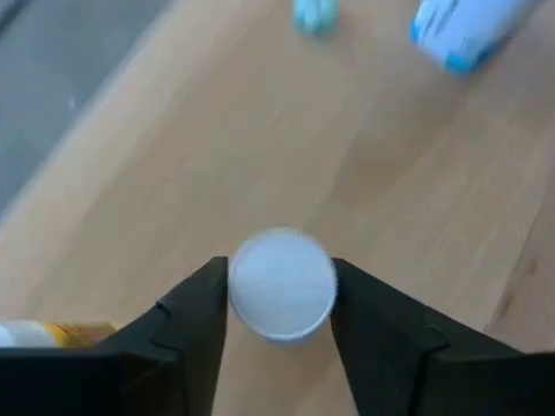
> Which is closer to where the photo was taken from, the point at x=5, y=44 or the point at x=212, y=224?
the point at x=212, y=224
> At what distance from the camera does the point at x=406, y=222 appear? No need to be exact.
6 in
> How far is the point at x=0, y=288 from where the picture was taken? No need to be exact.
6 in
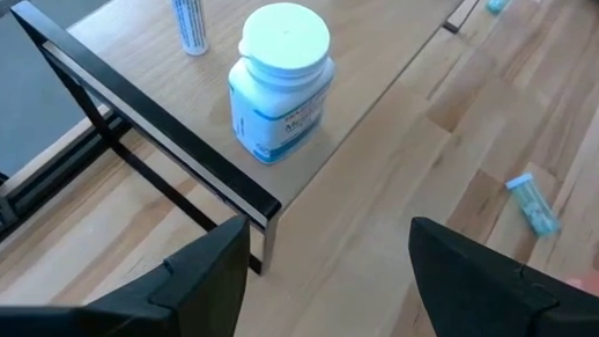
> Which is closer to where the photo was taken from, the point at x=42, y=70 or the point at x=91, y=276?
the point at x=91, y=276
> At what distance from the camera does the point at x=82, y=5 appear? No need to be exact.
60 in
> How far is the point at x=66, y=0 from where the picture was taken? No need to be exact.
60 in
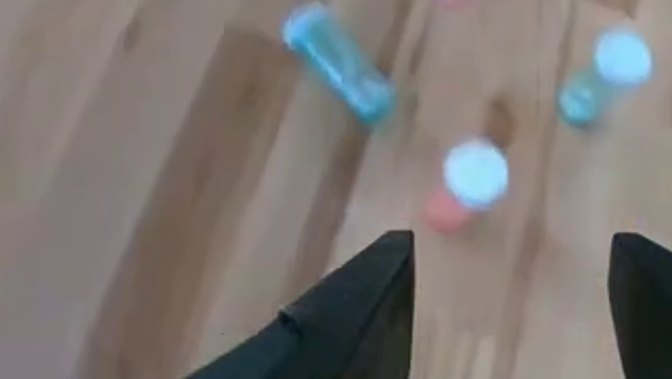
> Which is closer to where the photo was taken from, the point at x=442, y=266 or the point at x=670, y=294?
the point at x=670, y=294
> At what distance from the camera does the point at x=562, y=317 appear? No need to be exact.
13 in
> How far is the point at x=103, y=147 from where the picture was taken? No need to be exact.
13 in
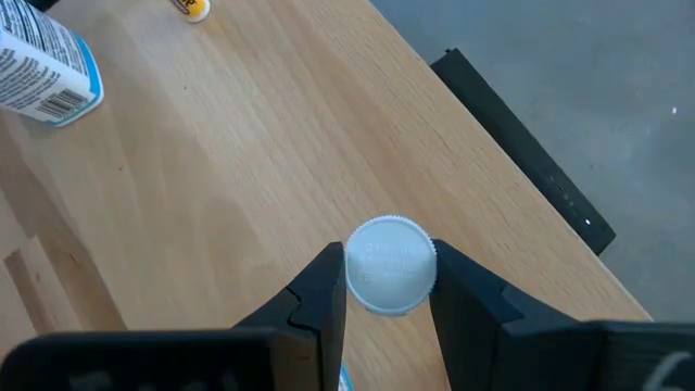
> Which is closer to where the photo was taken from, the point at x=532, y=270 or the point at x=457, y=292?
the point at x=457, y=292
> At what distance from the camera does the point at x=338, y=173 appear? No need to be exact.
7 in
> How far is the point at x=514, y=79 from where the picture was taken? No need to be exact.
45 in
